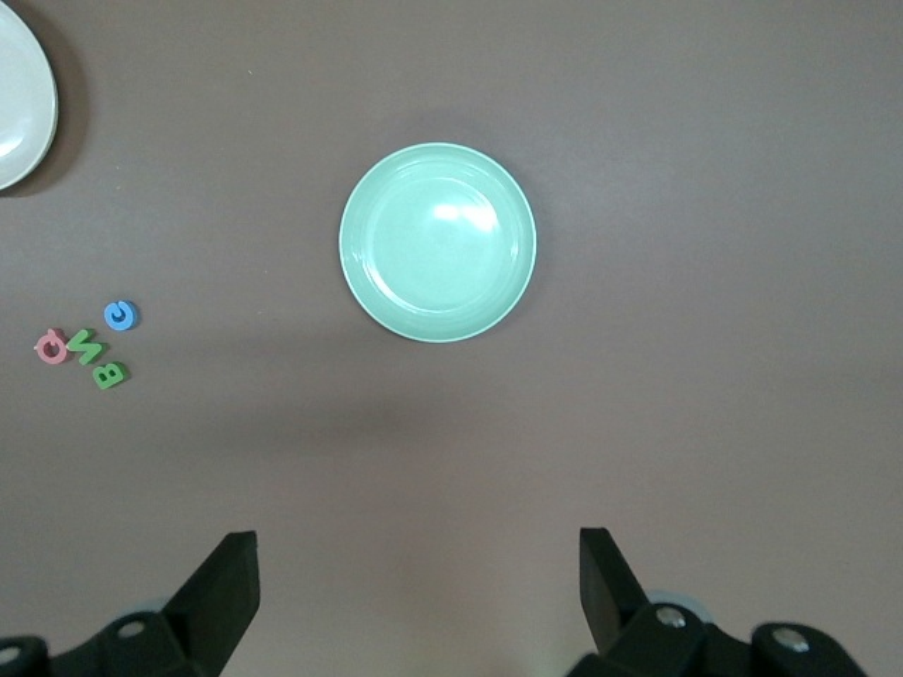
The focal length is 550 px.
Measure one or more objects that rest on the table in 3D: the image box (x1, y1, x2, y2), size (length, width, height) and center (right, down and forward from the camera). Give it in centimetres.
mint green plate: [339, 142, 536, 343]; [19.3, 19.2, 1.8]; [-1.3, -9.6, 56.0] cm

